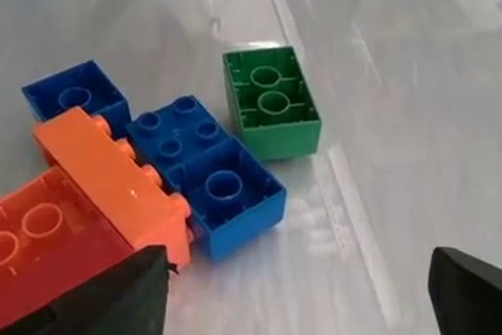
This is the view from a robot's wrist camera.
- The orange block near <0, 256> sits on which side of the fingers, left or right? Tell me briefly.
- With respect to the fingers, the orange block near <0, 256> is located on the left.
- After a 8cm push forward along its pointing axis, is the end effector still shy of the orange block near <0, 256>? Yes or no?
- No
